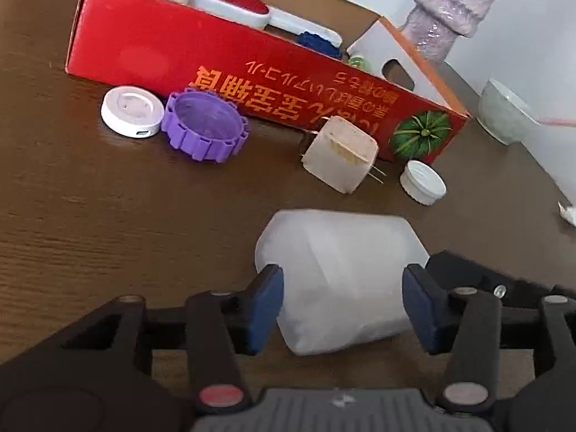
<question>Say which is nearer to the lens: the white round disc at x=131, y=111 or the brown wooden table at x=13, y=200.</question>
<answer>the brown wooden table</answer>
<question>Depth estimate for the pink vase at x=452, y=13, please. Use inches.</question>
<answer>26.6 in</answer>
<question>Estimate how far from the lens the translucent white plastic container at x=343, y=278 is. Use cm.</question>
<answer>16.5 cm</answer>
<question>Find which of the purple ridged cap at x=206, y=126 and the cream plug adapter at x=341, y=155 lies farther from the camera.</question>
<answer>the cream plug adapter</answer>
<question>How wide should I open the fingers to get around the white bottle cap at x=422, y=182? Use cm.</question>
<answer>4.0 cm</answer>
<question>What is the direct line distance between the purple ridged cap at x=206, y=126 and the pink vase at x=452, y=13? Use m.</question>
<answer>0.569 m</answer>
